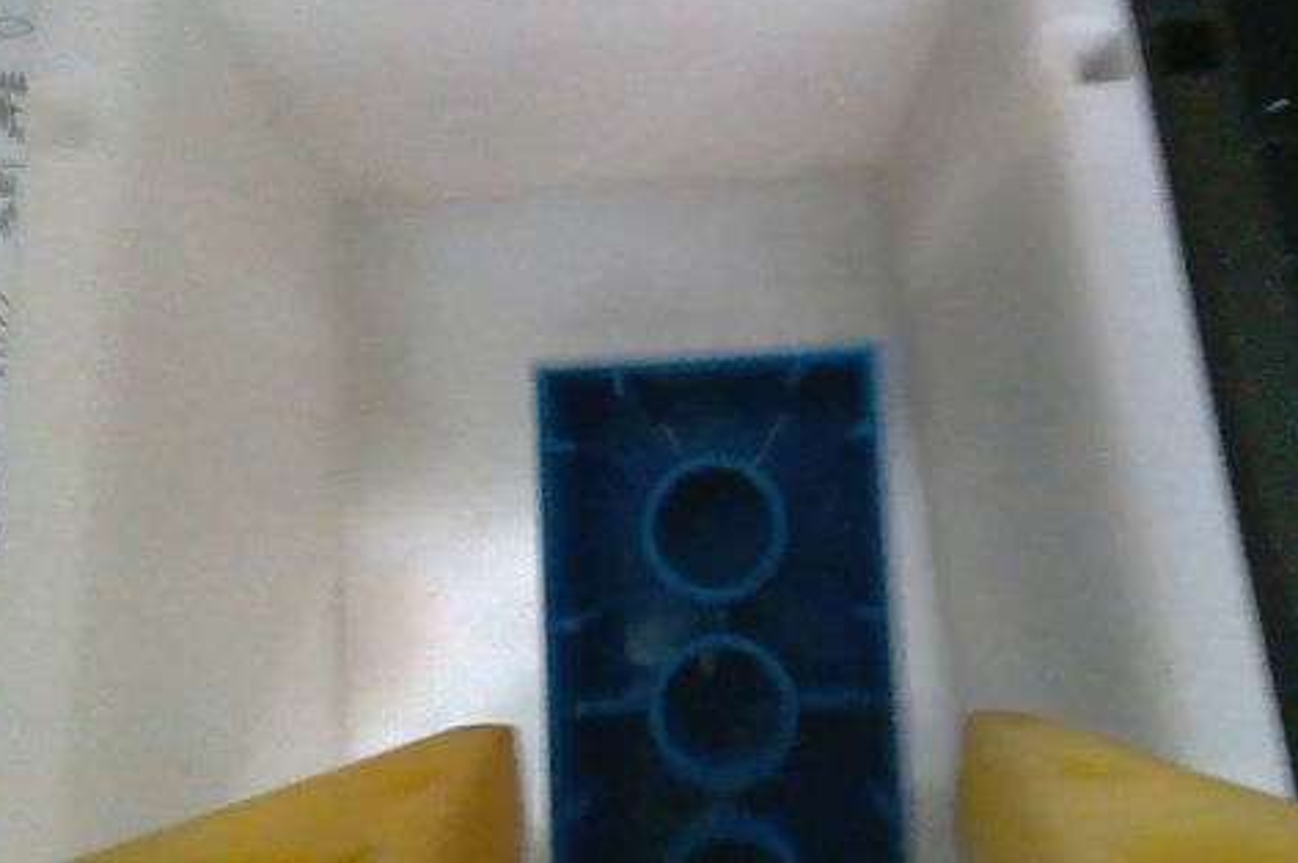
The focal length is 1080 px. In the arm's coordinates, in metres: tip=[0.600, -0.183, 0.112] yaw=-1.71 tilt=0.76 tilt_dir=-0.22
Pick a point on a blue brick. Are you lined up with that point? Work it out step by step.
Blue brick: pixel (719, 600)
Where the gripper would land if it went straight down: (739, 771)
Offset right in the picture ≈ -0.002 m
Offset up in the picture ≈ 0.015 m
Picture right, in the arm's axes = (cos(yaw), sin(yaw)) = (cos(-1.71), sin(-1.71)) = (-0.139, -0.990)
Picture up, in the arm's axes = (-sin(yaw), cos(yaw)) = (0.990, -0.139)
Move = offset right × picture right + offset up × picture up = -0.002 × (-0.139, -0.990) + 0.015 × (0.990, -0.139) = (0.015, 0.000) m
New position = tip + move = (0.600, -0.183) + (0.015, 0.000) = (0.615, -0.183) m
Length of the move = √(0.015² + 0.000²) = 0.015 m
Lined up (within 0.02 m)? 0.015 < 0.02, so yes
